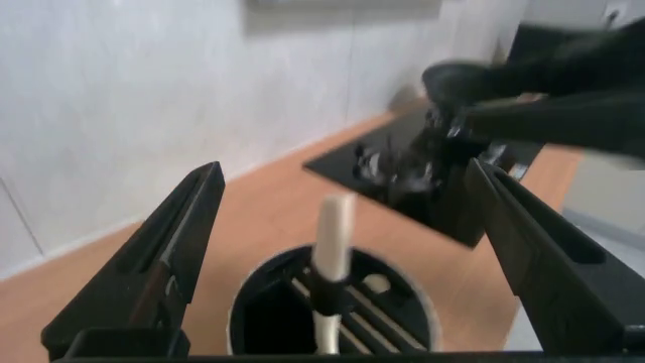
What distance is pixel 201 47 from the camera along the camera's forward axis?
23.94 inches

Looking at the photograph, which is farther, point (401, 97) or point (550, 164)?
point (401, 97)

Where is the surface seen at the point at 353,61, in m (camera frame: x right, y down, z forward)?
(0.086, -0.346, 0.911)

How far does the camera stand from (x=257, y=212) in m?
0.660

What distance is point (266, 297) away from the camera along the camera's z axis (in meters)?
0.241

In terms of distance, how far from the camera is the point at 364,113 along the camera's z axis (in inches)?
41.73

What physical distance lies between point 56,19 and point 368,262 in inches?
20.44

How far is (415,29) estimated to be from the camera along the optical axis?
1089 mm

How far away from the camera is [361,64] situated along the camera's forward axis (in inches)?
37.05

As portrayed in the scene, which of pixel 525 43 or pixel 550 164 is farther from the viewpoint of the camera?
pixel 525 43

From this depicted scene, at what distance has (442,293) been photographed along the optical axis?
0.514 meters

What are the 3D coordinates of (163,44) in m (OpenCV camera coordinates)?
(-0.272, -0.240, 0.555)

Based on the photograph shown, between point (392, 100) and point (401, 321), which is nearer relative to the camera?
point (401, 321)

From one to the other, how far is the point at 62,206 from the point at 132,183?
11.3cm

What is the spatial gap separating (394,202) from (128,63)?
0.565m

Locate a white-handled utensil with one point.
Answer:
(330, 251)

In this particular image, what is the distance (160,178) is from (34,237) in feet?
0.713

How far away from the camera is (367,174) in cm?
80.6
